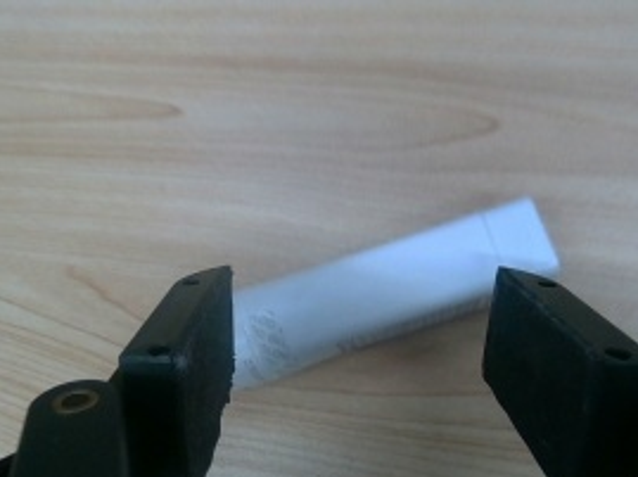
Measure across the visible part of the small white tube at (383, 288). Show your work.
Real size ≈ 2.2 cm
Opposite edges: (370, 248), (399, 333)
Size in pixels = √((399 − 370)² + (333 − 248)²) = 90 px
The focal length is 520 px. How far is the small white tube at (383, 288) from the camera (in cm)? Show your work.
Distance from the camera = focal length × real size / size in pixels = 520 × 2.2 / 90 = 12.7 cm
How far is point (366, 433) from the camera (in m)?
0.133
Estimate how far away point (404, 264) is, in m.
0.118
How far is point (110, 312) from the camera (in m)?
0.158
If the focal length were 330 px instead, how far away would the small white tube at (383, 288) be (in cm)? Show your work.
Distance from the camera = focal length × real size / size in pixels = 330 × 2.2 / 90 = 8.1 cm
